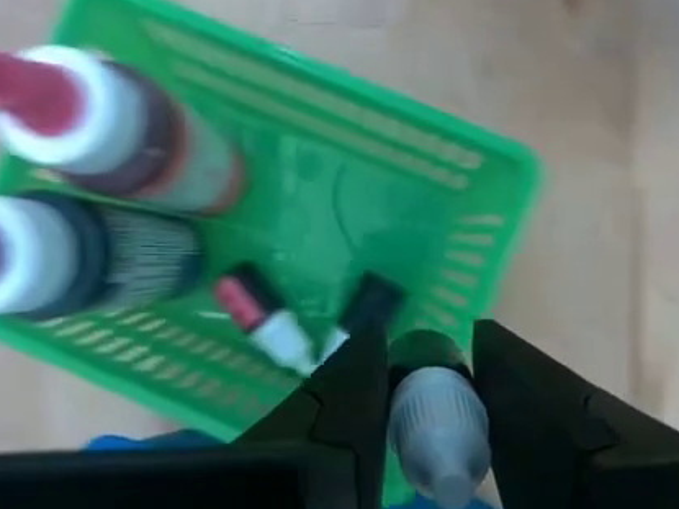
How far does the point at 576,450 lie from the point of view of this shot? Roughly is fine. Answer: 6 cm
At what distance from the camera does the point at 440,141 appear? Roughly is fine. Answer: 16 cm
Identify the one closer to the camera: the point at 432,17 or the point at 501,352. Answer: the point at 501,352
